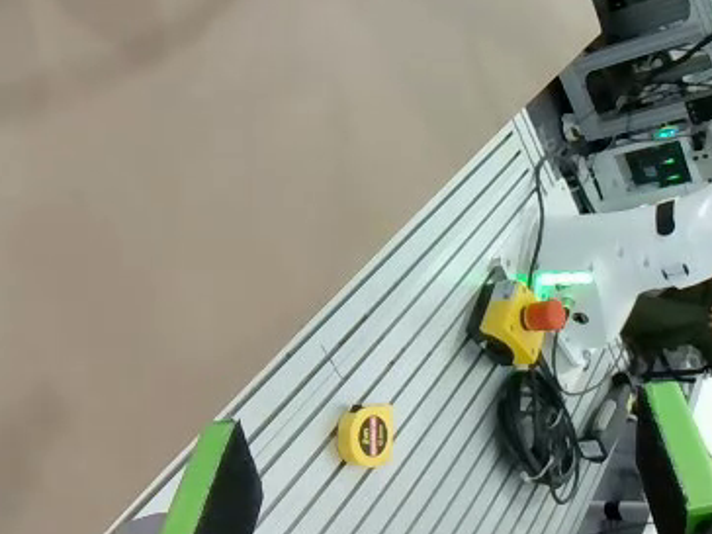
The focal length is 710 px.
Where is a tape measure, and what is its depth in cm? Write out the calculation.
Position in the image: (364, 431)
Endpoints: (364, 405), (364, 466)
Size in pixels = 466 - 405 = 61 px
Physical size: about 5.9 cm
Depth = focal length * physical size / size in pixels = 710 * 5.9 / 61 = 68.7 cm
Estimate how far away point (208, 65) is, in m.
0.440
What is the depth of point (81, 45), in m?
0.367
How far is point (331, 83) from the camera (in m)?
0.529
